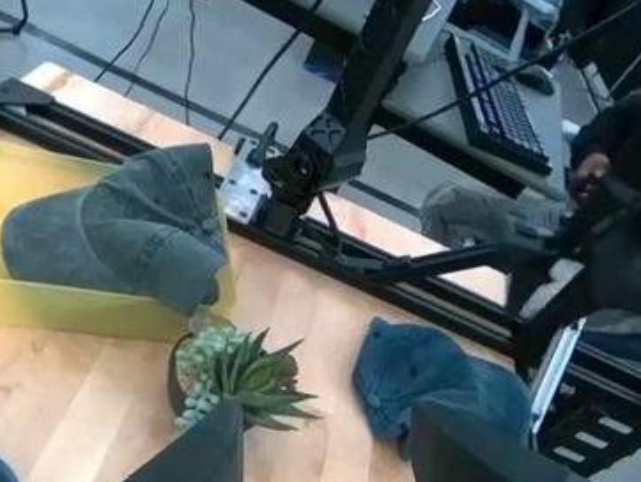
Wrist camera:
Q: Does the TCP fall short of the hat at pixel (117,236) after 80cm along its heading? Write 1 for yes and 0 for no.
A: 0
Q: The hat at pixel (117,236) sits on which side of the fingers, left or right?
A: left
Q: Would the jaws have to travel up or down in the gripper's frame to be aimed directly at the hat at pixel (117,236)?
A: down
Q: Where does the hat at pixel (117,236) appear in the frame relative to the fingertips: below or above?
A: above
